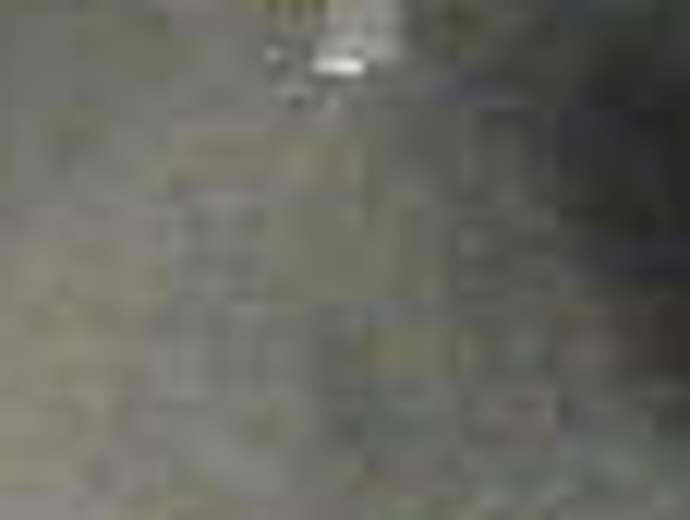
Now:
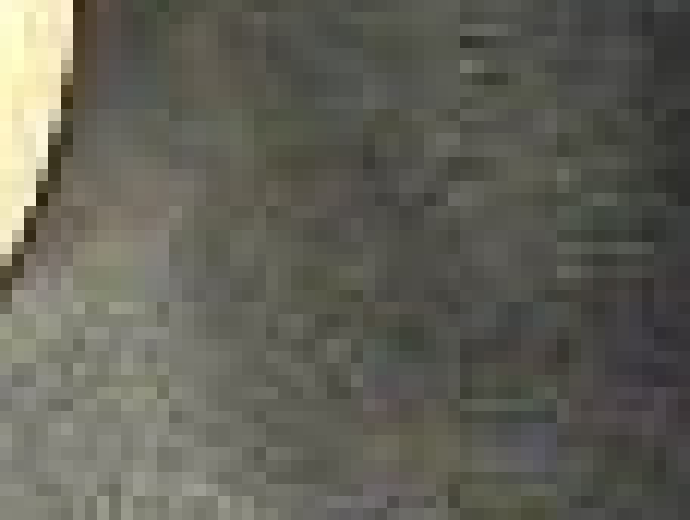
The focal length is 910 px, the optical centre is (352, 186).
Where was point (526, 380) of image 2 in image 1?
[21, 400]
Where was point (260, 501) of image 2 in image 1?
out of view
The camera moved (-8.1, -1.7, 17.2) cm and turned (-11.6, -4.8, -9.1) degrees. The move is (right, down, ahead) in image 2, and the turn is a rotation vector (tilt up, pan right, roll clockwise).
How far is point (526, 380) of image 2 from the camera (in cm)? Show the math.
Same point in image 1: (21, 400)
Lens distortion: too large to triangulate
Depth ≈ 6.1 cm
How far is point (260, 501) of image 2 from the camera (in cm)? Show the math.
Same point in image 1: out of view, so can't triangulate
Depth ≈ 7.3 cm
